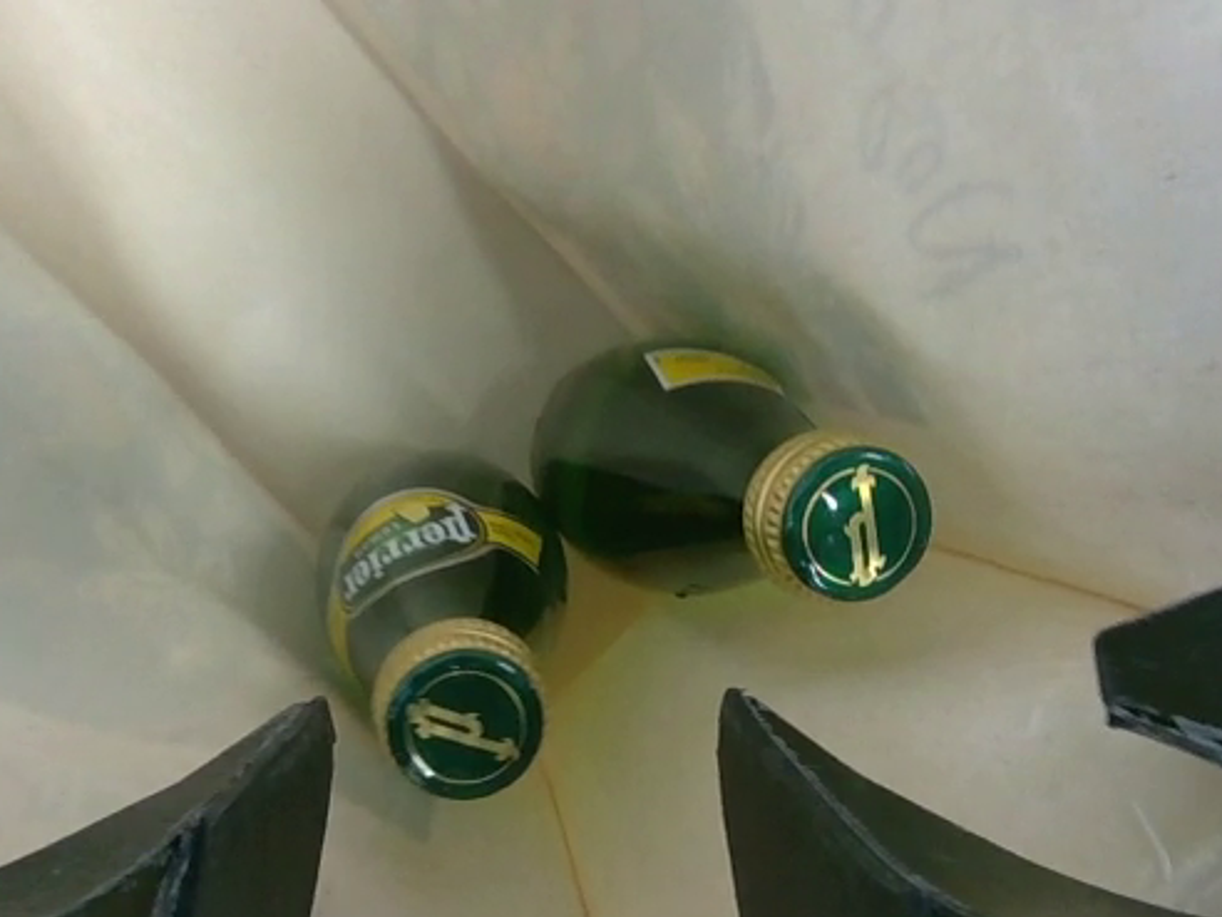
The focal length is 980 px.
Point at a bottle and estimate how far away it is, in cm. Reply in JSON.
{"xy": [681, 470], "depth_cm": 20.1}
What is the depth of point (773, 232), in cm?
18.2
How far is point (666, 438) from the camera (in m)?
0.21
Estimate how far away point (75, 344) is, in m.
0.25
